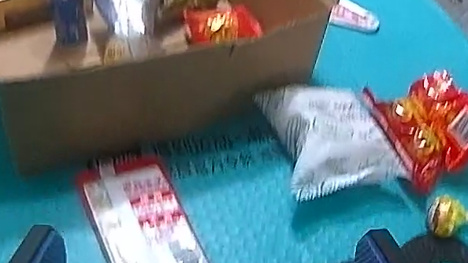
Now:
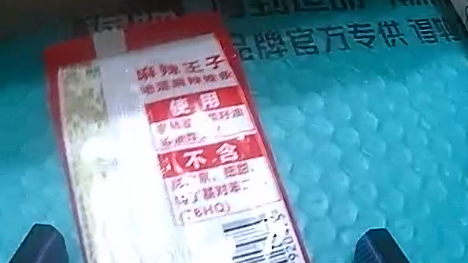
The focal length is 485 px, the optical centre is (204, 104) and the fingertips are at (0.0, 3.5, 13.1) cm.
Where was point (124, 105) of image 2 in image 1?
[119, 199]
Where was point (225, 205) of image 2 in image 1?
[168, 238]
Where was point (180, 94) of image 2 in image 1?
[144, 194]
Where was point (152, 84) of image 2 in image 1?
[130, 190]
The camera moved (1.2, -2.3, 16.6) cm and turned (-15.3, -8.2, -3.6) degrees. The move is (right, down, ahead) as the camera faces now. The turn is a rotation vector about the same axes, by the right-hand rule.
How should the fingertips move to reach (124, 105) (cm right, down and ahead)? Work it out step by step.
Match in image 1: (119, 199)
Lens distortion: small
Corrected for the turn = (119, 199) rotated by (15.3, 8.2, 3.6) degrees = (189, 64)
Disparity in x = 189 - 124 = 65 px
Pixels from centre = 189 - 204 = -15 px
Depth = (focal length * move right - pixels from centre * move ahead) / disparity = (485 * 1.2 - (-15) * 16.6) / 65 = (582 - (-249)) / 65 = 831 / 65 = 12.8 cm
Right of the camera = (x - centre x) * depth / focal length = (124 - 204) * 12.8 / 485 = -2.1 cm
Down from the camera = (y - centre y) * depth / focal length = (105 - 104) * 12.8 / 485 = 0.0 cm
From the fingertips = (right, down, depth) - fingertips = (-2.1, 0.0, 12.8) - (0.0, 3.5, 13.1) = (-2.1, -3.5, -0.3) cm
Between the fingers? no
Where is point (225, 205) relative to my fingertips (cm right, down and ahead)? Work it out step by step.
Match in image 1: (168, 238)
Lens distortion: small
Corrected for the turn = (168, 238) rotated by (15.3, 8.2, 3.6) degrees = (234, 105)
Disparity in y = 105 - 205 = -100 px
Pixels from centre = 105 - 104 = 1 px
Depth = (focal length * move down - pixels from centre * move ahead) / disparity = (485 * (-2.3) - 1 * 16.6) / (-100) = (-1115.5 - 16.6) / (-100) = -1132.1 / (-100) = 11.3 cm
Right of the camera = (x - centre x) * depth / focal length = (225 - 204) * 11.3 / 485 = 0.5 cm
Down from the camera = (y - centre y) * depth / focal length = (205 - 104) * 11.3 / 485 = 2.4 cm
From the fingertips = (right, down, depth) - fingertips = (0.5, 2.4, 11.3) - (0.0, 3.5, 13.1) = (0.5, -1.1, -1.8) cm
Between the fingers? maybe
